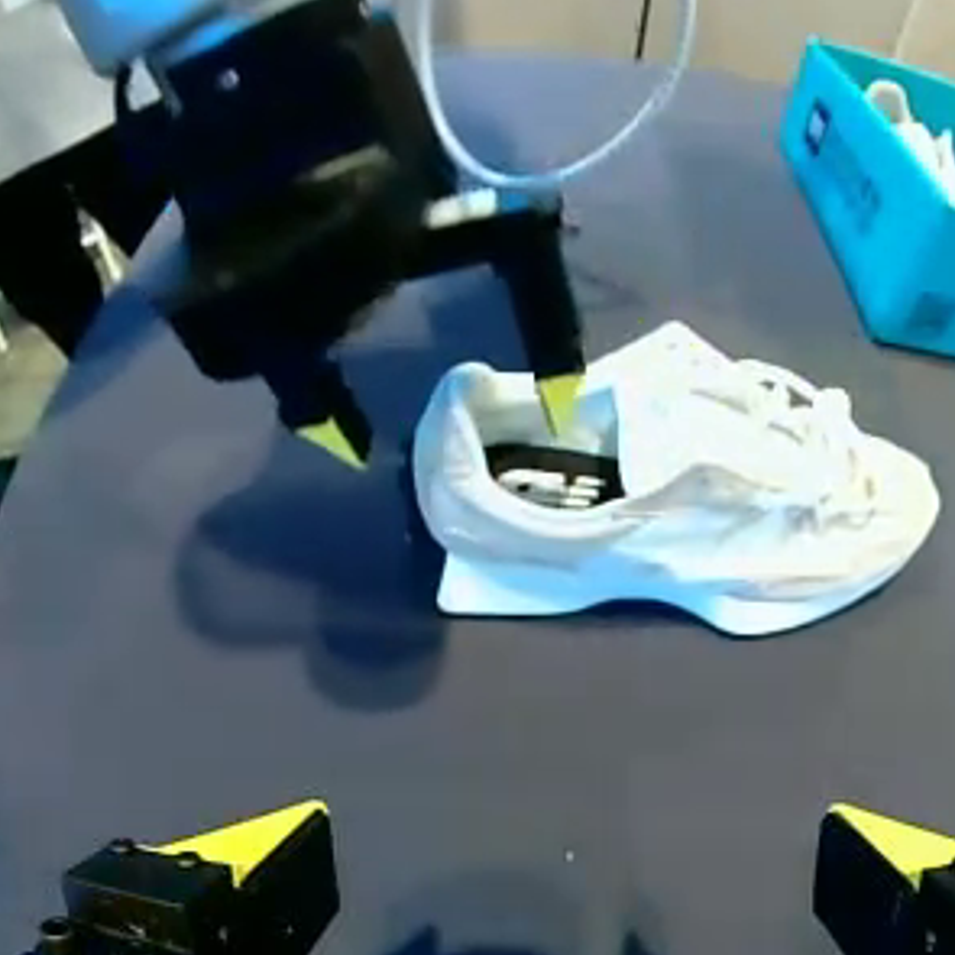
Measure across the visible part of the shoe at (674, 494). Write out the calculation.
True size ≈ 13.2 cm
Endpoints: (666, 604), (687, 330)
Size in the image = √((687 − 666)² + (604 − 330)²) = 275 px
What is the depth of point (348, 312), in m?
0.144
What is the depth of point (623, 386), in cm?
31.9
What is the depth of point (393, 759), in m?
0.310
